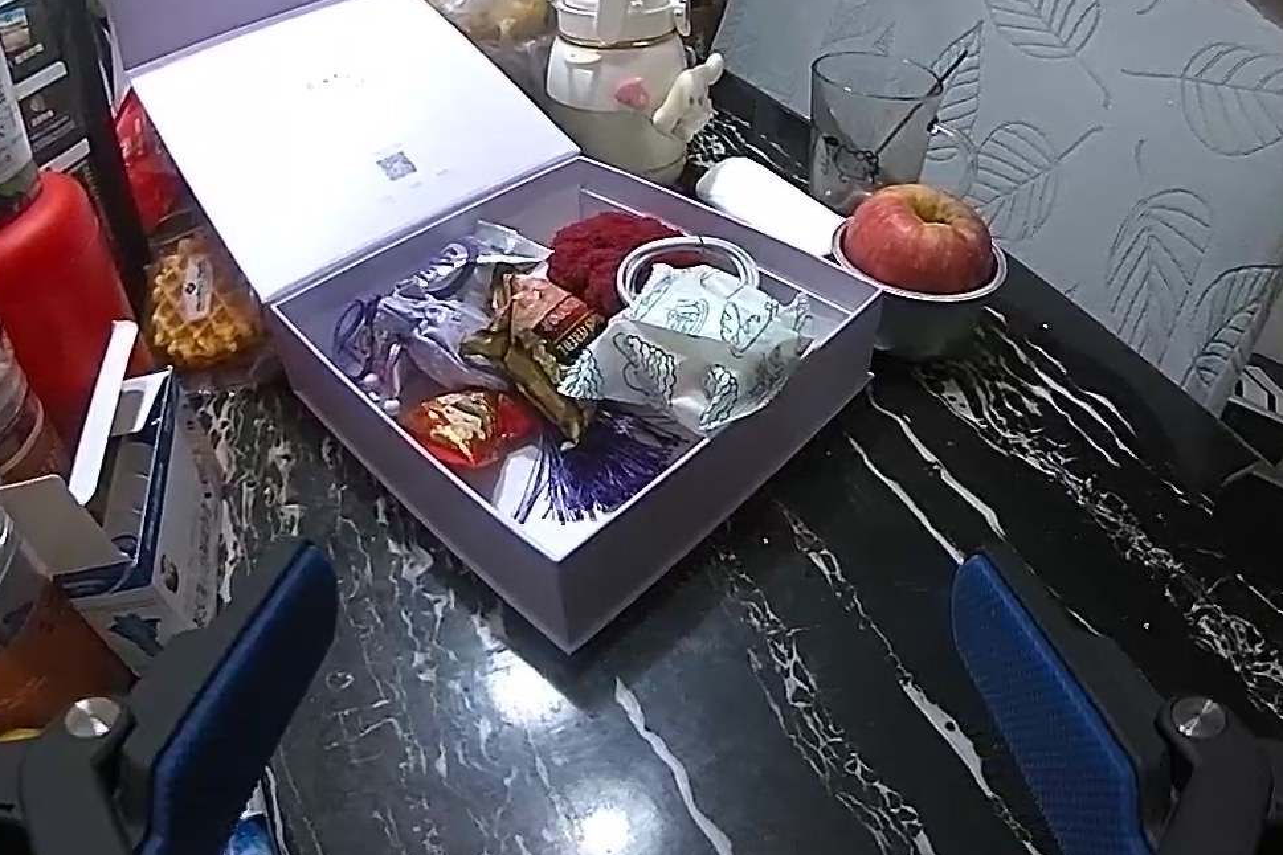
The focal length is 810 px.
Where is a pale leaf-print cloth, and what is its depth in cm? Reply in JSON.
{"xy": [703, 350], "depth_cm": 32.2}
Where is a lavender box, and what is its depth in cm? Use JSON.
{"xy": [335, 123], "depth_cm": 46.0}
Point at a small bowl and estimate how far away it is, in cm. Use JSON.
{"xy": [923, 326], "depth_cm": 39.9}
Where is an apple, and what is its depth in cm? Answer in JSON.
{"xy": [916, 237], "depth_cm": 38.8}
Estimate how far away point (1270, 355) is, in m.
1.341
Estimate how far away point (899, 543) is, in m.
0.333
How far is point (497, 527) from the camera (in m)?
0.282
